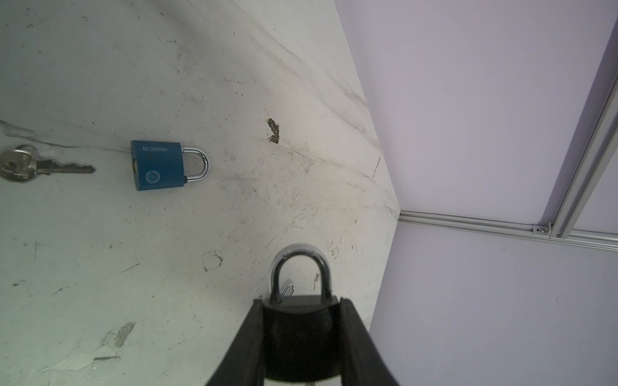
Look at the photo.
Report the depth value at the dark padlock near 301,330. Tell me briefly.
=> 8.4 cm, roughly.
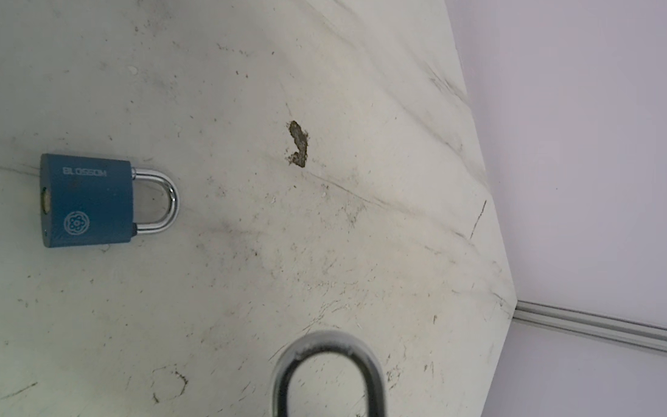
Report the depth value at the worktop near 203,30. Tell me briefly.
=> 24.0 cm, roughly.
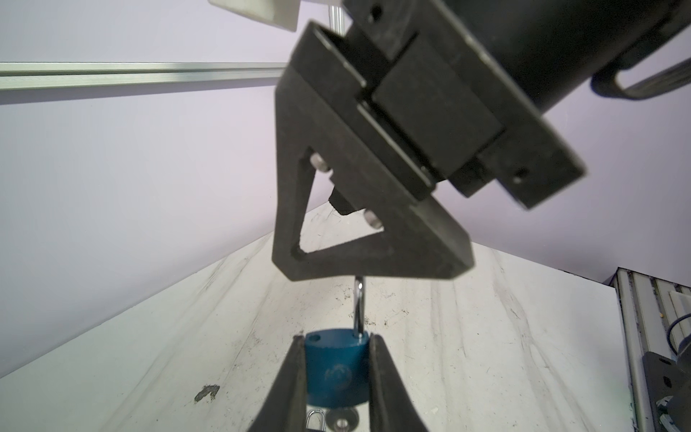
Report the depth value at the blue metal padlock near 333,378. Tell me briefly.
=> 8.9 cm, roughly.
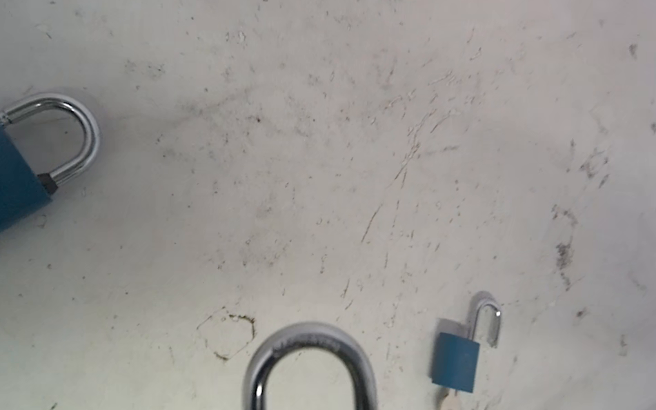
Report the depth value at the small blue padlock near 454,362. Tell me briefly.
=> 23.6 cm, roughly.
